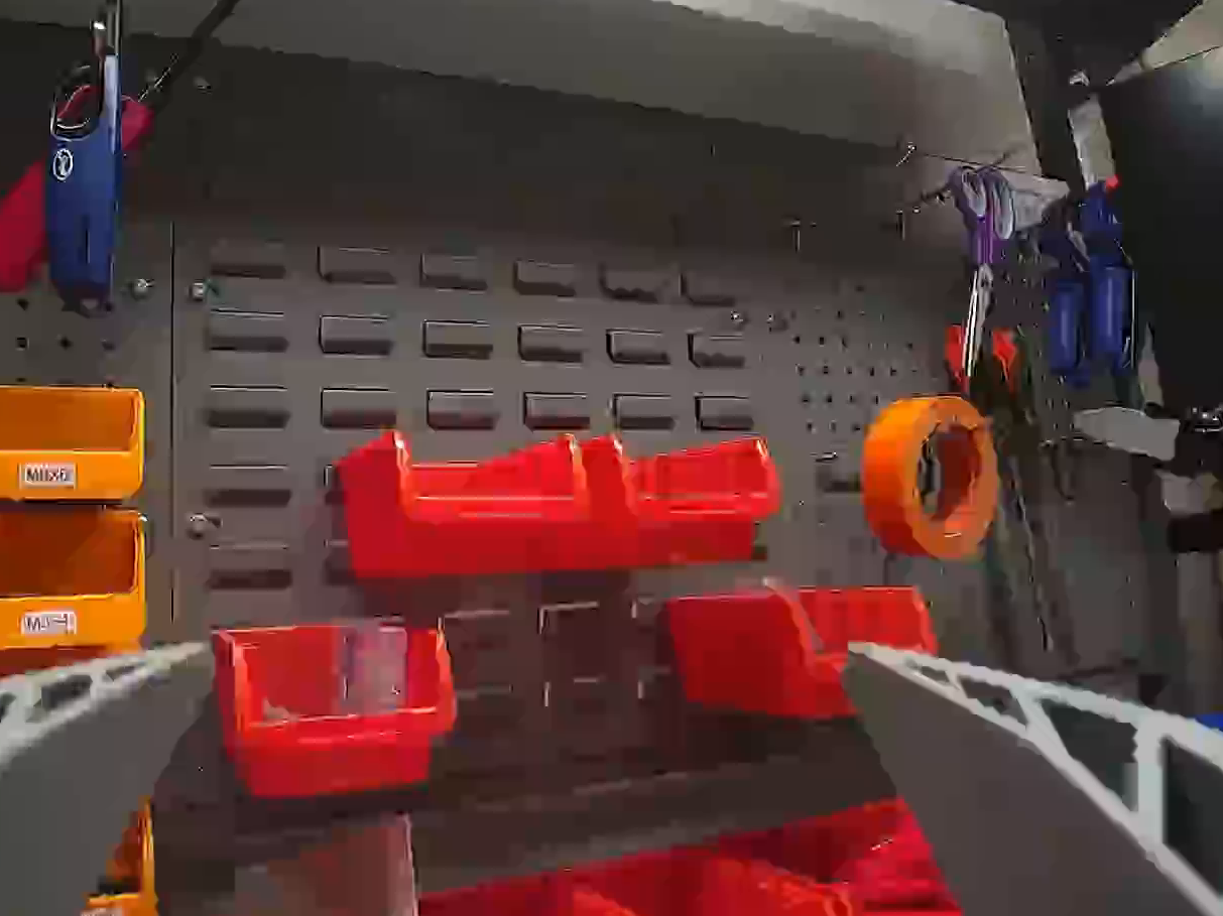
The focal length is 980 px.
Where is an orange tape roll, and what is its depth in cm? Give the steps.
Pixel: (942, 527)
Edge pixels: (923, 399), (935, 557)
Apparent size = √((935 - 923)² + (557 - 399)²) = 158 px
Actual size ≈ 11.2 cm
Distance = focal length × actual size / apparent size = 980 × 11.2 / 158 = 69.5 cm
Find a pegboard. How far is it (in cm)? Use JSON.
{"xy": [458, 263], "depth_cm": 70.8}
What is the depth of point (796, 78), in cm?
104.4
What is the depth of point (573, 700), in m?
0.668
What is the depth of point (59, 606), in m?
0.486
